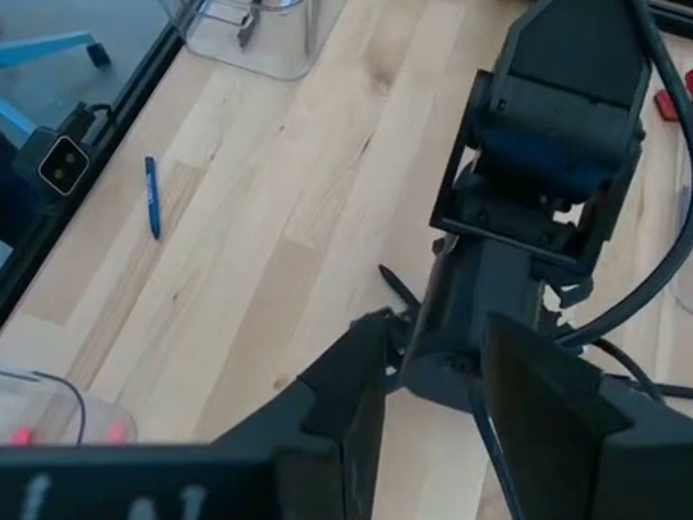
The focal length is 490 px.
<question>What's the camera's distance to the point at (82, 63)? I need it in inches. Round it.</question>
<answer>I'd estimate 60 in.</answer>
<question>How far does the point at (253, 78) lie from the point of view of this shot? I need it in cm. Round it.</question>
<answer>About 54 cm.</answer>
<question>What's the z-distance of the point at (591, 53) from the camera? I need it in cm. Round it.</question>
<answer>20 cm or so.</answer>
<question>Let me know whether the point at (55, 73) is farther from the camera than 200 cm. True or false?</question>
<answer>false</answer>
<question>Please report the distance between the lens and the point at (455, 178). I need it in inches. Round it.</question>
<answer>I'd say 9 in.</answer>
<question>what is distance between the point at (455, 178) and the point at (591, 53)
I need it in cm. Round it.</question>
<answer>The distance is about 8 cm.</answer>
